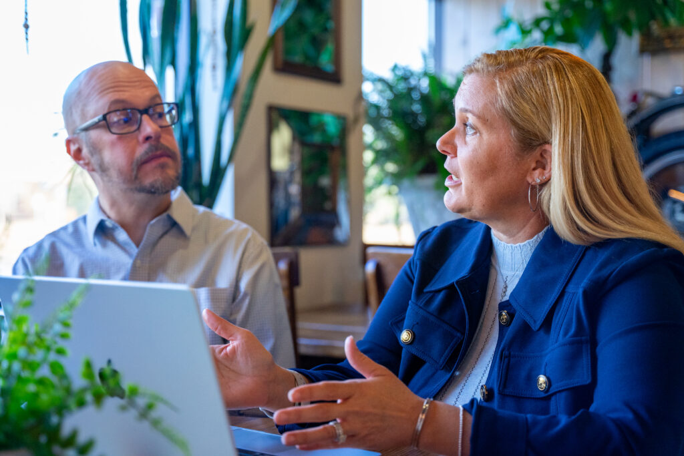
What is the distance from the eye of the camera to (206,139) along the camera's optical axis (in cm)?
279

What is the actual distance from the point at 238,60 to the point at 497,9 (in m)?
2.73

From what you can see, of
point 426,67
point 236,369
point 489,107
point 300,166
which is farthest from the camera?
point 426,67

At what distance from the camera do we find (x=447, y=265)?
4.67ft

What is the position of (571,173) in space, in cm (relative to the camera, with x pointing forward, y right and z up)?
(123, 41, 10)

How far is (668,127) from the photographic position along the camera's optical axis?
3.88 meters

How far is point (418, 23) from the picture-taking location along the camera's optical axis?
184 inches

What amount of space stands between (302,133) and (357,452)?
7.47 feet

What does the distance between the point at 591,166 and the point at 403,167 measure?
256cm

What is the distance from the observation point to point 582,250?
1221 millimetres

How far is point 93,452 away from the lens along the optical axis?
763mm

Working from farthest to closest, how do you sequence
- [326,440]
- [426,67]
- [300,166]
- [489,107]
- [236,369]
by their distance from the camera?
[426,67], [300,166], [489,107], [236,369], [326,440]

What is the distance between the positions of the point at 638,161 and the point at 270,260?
0.96 meters

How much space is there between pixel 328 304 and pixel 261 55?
134 cm

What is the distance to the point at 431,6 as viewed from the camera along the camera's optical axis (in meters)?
4.88

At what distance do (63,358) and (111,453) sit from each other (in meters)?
0.14

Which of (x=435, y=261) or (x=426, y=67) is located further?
(x=426, y=67)

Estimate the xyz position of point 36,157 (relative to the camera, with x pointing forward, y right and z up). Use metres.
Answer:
(2.25, -0.99, 0.23)

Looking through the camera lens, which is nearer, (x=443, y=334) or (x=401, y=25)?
(x=443, y=334)

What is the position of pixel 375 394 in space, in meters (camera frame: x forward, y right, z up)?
(0.92, 0.05, -0.22)

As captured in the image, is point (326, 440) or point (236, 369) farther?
point (236, 369)

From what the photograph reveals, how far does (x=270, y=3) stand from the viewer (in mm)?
2973

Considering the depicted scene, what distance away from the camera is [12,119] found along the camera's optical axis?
7.09 ft
